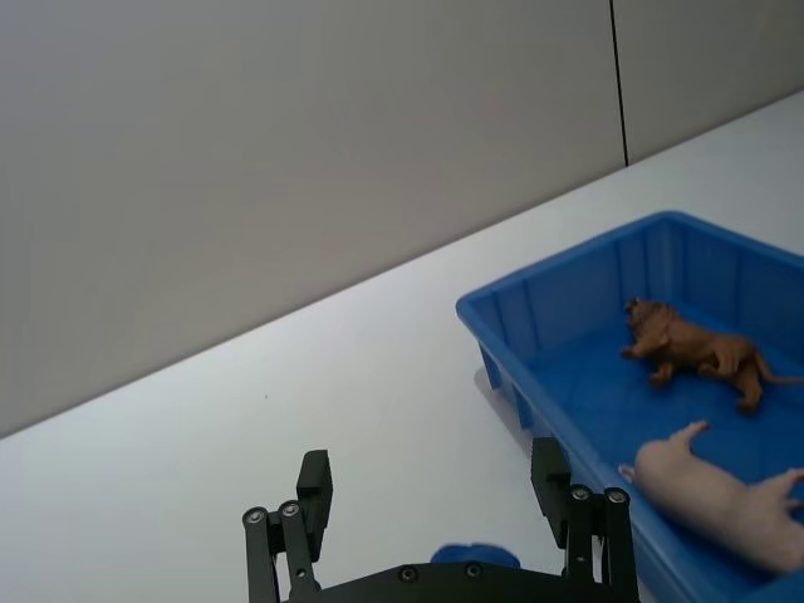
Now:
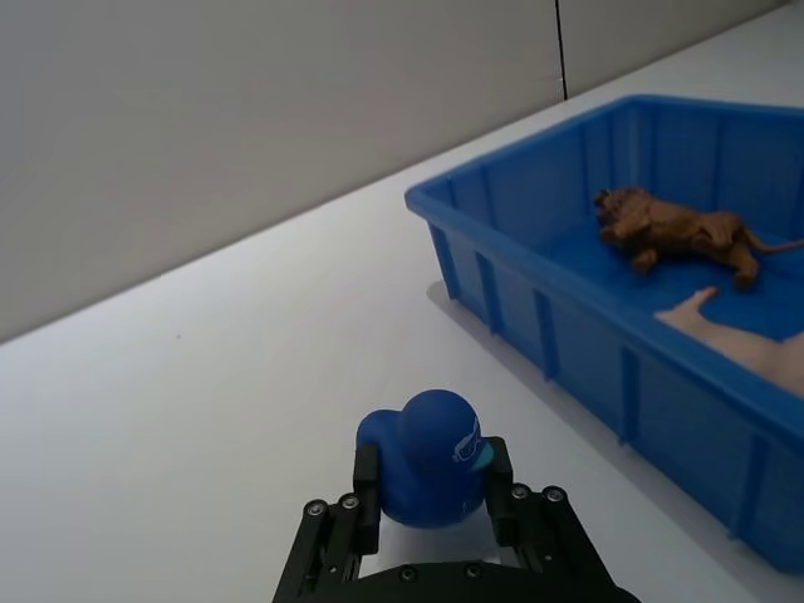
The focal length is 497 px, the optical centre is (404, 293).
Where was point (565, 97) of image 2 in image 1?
[627, 163]
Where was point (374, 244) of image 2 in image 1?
[434, 319]
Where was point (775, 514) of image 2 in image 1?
out of view
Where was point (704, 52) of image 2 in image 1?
[776, 116]
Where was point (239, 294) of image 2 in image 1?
[318, 358]
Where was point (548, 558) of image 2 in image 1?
on the gripper
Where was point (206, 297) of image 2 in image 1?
[292, 357]
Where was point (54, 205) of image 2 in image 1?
[177, 272]
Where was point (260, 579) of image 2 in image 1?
out of view
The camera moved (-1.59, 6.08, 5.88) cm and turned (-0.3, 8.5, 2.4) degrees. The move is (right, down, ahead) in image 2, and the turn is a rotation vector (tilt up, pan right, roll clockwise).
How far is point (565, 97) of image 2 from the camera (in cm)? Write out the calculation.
Match in image 1: (627, 163)
Lens distortion: small
Without the rotation = (627, 163) rotated by (0.3, -8.5, -2.4) degrees = (538, 160)
Parallax in y = 160 - 97 = 63 px
Pixels from centre = 160 - 293 = -133 px
Depth = (focal length * move down - pixels from centre * move ahead) / parallax = (497 * 6.08 - (-133) * 5.88) / 63 = (3021.76 - (-782.04)) / 63 = 3803.8 / 63 = 60.4 cm
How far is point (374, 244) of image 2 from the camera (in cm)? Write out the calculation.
Match in image 1: (434, 319)
Lens distortion: small
Without the rotation = (434, 319) rotated by (0.3, -8.5, -2.4) degrees = (361, 317)
Parallax in y = 317 - 244 = 73 px
Pixels from centre = 317 - 293 = 24 px
Depth = (focal length * move down - pixels from centre * move ahead) / parallax = (497 * 6.08 - 24 * 5.88) / 73 = (3021.76 - 141.12) / 73 = 2880.64 / 73 = 39.5 cm
